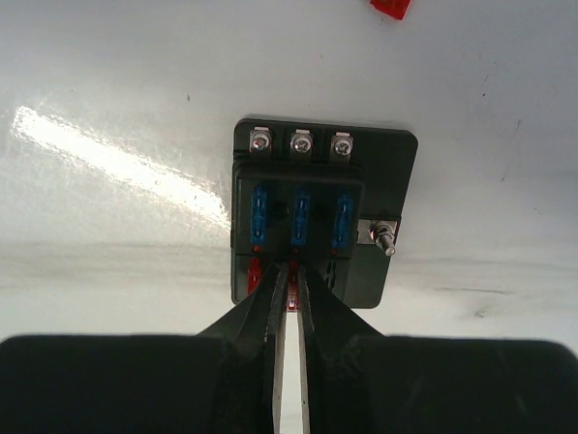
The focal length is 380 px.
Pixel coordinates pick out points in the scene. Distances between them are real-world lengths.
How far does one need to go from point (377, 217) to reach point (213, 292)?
3.25 inches

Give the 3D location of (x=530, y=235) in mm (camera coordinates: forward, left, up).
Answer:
(172, -112, -9)

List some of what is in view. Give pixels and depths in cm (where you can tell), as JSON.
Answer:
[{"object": "fuse box", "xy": [320, 199], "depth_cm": 13.9}, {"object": "screw terminals", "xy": [301, 142], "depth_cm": 14.1}, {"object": "table", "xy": [103, 87], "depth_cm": 13.5}, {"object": "seated red fuse", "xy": [293, 271]}, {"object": "loose red fuse", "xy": [393, 0]}]

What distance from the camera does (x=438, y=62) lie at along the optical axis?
0.446 ft

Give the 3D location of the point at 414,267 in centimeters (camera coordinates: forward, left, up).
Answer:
(17.7, -5.9, -2.4)

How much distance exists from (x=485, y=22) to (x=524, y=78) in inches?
1.06

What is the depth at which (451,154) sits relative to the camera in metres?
0.152

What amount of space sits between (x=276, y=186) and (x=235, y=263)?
0.035 meters

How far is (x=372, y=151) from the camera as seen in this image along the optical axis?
0.477ft

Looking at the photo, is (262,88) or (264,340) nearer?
(264,340)

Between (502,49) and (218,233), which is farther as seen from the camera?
(218,233)

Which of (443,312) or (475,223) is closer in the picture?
(475,223)

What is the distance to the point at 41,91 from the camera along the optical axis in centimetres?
13.4

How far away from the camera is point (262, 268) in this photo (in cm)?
14.9

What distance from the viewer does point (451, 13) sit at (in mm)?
129

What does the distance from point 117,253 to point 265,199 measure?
76 mm

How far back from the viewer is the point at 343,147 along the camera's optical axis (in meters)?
0.142

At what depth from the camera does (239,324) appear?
0.085m
